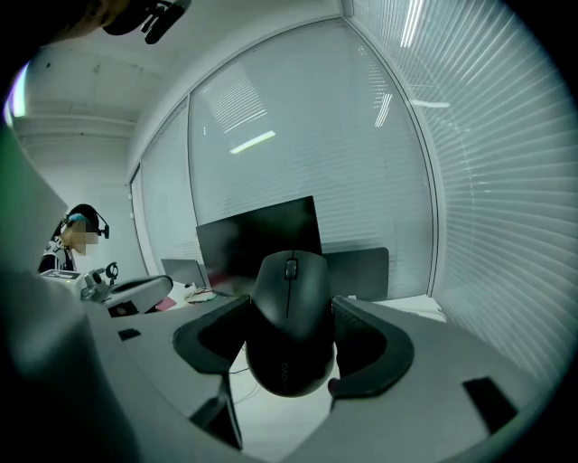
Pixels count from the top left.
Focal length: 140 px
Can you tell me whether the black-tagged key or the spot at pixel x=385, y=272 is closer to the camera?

Black-tagged key not visible.

